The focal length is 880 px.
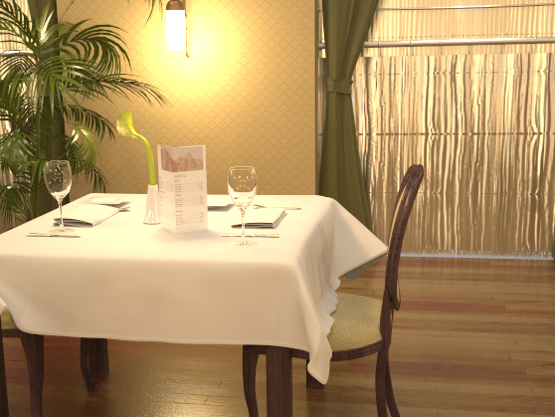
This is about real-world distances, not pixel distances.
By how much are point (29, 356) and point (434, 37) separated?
3.52 meters

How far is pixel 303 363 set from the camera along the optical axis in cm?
377

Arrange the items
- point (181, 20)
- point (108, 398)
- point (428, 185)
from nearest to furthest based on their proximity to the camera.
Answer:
point (108, 398), point (181, 20), point (428, 185)

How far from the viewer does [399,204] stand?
2885 mm

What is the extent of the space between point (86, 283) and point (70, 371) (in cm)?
132

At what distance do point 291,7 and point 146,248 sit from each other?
3134 millimetres

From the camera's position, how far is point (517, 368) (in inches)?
146

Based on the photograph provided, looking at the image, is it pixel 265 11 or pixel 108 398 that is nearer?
pixel 108 398

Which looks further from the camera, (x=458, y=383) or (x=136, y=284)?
(x=458, y=383)

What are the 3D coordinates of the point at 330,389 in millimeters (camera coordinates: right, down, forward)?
(210, 717, 3483)

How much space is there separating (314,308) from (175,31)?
317 cm

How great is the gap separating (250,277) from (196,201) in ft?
1.58

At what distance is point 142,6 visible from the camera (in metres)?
5.54

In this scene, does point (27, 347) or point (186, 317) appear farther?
point (27, 347)

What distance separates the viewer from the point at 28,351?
115 inches

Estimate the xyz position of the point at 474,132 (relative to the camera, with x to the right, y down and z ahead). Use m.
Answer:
(1.21, -0.46, 5.54)

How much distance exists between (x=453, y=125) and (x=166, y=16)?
1.88 meters

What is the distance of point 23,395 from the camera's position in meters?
3.43

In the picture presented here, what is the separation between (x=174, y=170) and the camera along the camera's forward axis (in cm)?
278

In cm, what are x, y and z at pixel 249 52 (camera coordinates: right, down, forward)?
(-18, -96, 549)

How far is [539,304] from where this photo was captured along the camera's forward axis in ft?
15.2

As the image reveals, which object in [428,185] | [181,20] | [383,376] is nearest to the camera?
[383,376]

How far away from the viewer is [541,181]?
5.54 metres
